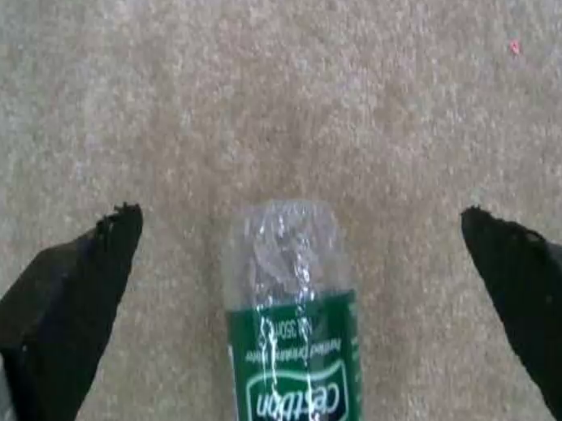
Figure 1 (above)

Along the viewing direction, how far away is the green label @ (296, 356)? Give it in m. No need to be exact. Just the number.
0.16
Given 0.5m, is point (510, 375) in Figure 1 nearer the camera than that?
yes
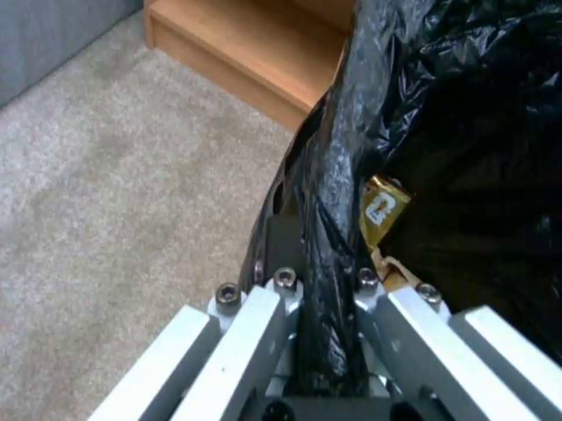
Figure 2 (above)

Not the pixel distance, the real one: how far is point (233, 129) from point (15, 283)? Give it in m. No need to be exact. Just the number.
0.36
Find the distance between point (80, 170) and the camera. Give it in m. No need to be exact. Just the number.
0.43
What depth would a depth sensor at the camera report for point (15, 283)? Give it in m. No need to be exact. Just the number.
0.34
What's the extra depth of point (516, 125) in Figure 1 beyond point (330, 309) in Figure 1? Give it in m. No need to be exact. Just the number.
0.09
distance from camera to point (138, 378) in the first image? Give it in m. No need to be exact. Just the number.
0.21
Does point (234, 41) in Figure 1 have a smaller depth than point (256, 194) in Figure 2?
yes
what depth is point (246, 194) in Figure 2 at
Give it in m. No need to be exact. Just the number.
0.49
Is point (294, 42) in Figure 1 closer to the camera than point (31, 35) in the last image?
yes
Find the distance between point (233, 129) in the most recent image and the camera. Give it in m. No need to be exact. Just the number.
0.55
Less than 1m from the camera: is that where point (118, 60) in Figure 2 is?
yes
